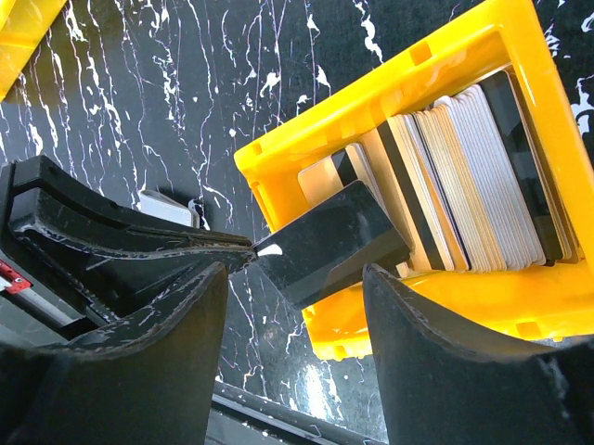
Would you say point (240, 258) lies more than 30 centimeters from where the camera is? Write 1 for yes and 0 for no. 0
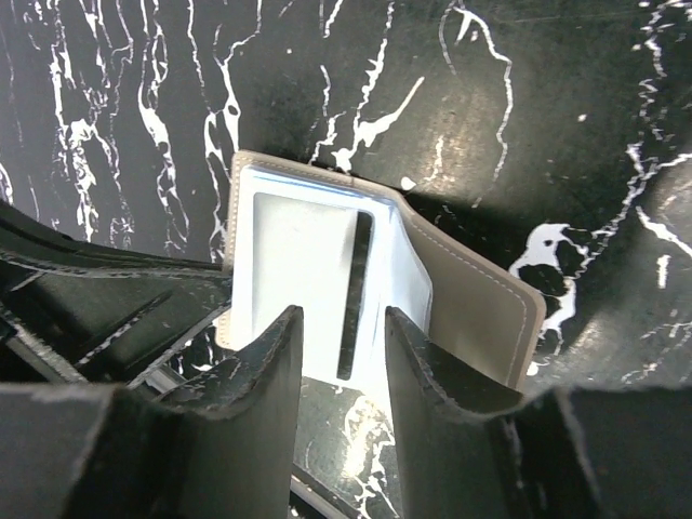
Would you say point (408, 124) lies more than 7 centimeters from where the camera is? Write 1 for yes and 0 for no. 1
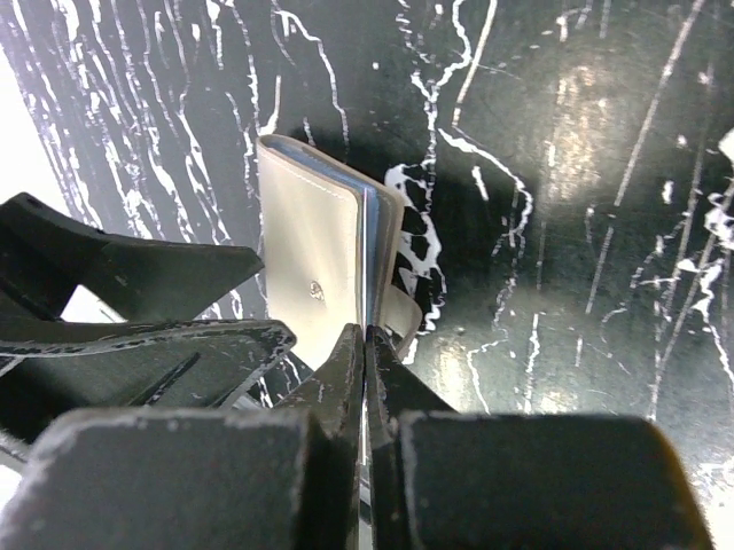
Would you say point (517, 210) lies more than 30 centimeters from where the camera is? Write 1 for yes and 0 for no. 0
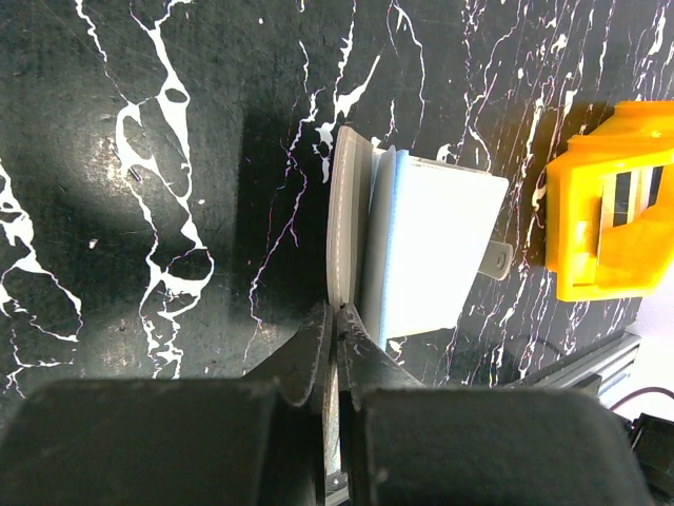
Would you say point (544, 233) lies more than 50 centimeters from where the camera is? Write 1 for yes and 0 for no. 0
